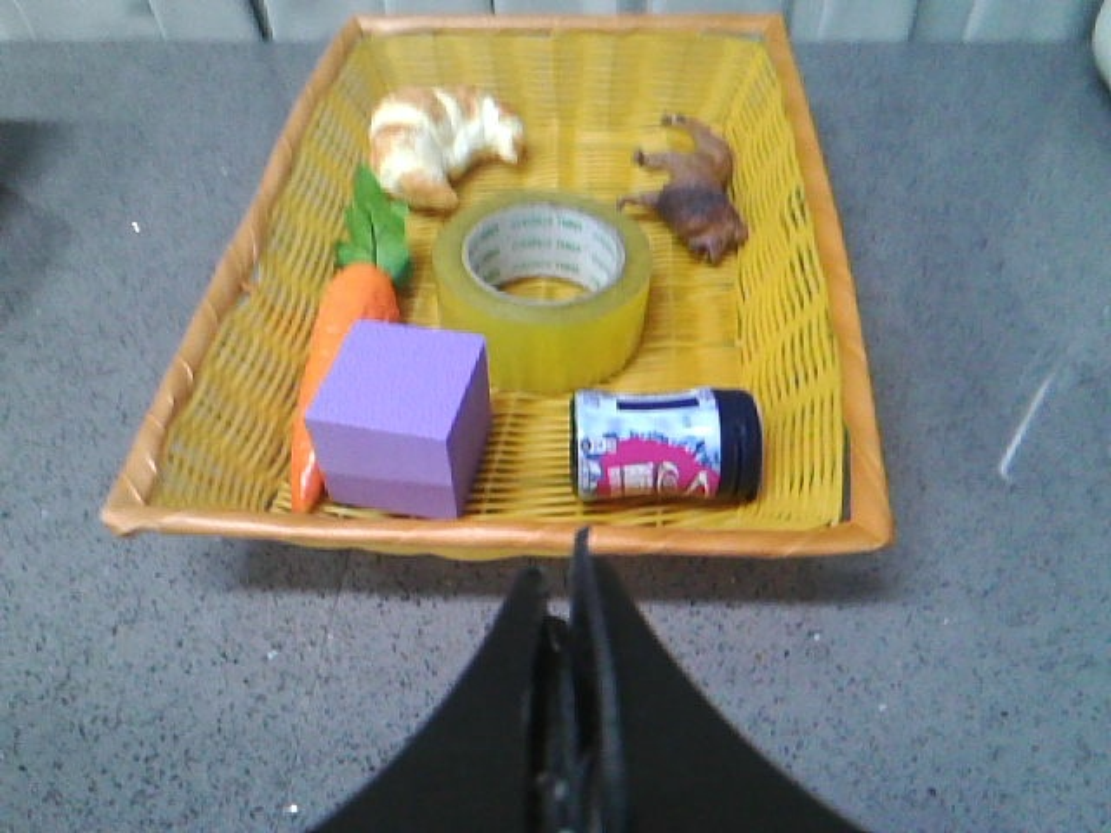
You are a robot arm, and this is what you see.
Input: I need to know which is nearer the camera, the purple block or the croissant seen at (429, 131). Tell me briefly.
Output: The purple block, I think.
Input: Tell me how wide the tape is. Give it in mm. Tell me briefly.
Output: Approximately 100 millimeters.
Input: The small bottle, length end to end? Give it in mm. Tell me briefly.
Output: About 79 millimeters.
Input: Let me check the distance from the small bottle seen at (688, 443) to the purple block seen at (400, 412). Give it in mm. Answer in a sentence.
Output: The distance is about 118 millimeters.
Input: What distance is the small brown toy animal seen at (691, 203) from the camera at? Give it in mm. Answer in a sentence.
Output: I'd say 481 millimeters.
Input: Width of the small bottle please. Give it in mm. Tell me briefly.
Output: Maybe 43 millimeters.
